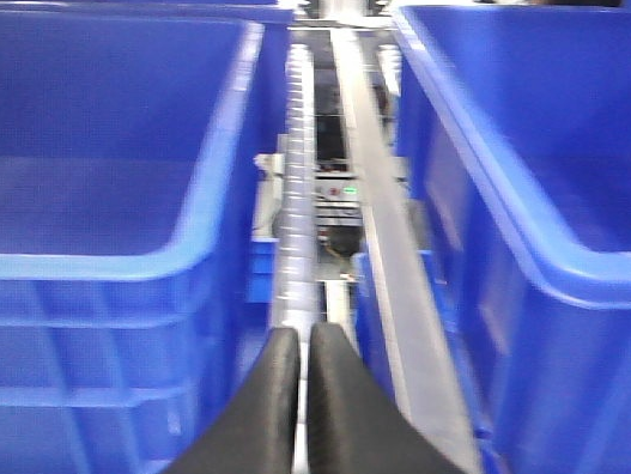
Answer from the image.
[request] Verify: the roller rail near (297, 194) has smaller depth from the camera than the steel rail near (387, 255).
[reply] no
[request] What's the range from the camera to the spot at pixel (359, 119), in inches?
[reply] 26.3
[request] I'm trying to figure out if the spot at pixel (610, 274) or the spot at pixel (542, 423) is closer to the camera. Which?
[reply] spot at pixel (610, 274)
